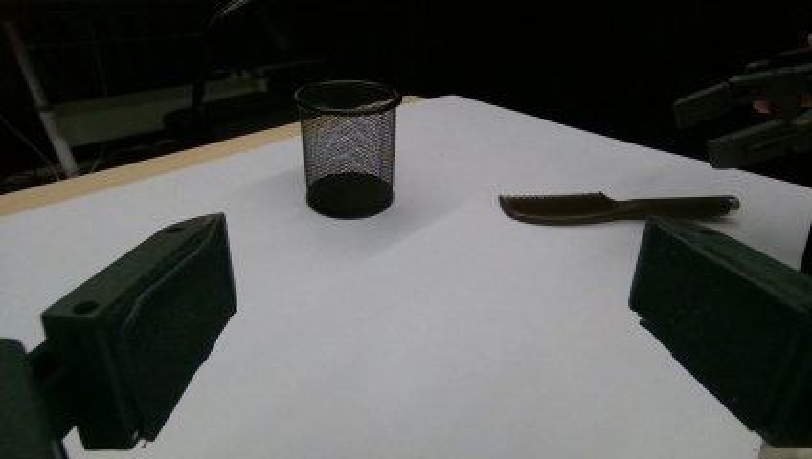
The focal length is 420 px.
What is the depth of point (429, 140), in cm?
53.9
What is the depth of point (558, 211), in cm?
38.3
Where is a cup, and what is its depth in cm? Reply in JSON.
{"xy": [347, 146], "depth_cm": 33.3}
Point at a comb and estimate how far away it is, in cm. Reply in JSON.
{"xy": [615, 203], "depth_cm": 39.2}
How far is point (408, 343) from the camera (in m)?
0.254
